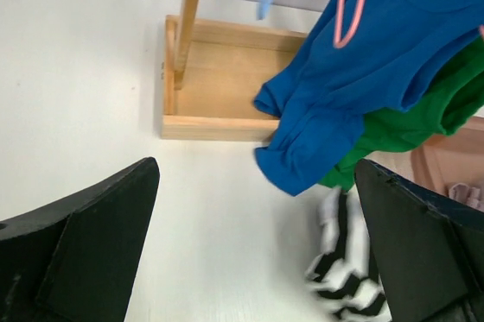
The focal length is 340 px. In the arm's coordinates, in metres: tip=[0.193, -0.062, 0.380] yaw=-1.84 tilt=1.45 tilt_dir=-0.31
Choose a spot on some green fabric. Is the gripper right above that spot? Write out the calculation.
Green fabric: pixel (468, 81)
Spot straight below the gripper: (180, 282)
Offset right in the image ≈ 0.309 m
Offset up in the image ≈ 0.215 m
Image right, in the arm's axes = (cos(yaw), sin(yaw)) = (cos(-1.84), sin(-1.84)) = (-0.266, -0.964)
Image up, in the arm's axes = (-sin(yaw), cos(yaw)) = (0.964, -0.266)
Move = offset right × image right + offset up × image up = 0.309 × (-0.266, -0.964) + 0.215 × (0.964, -0.266) = (0.125, -0.355) m
Goal = tip + move = (0.193, -0.062) + (0.125, -0.355) = (0.318, -0.417) m
Length of the move = √(0.125² + (-0.355)²) = 0.376 m
Lined up (within 0.02 m)? 0.376 ≥ 0.02, so no
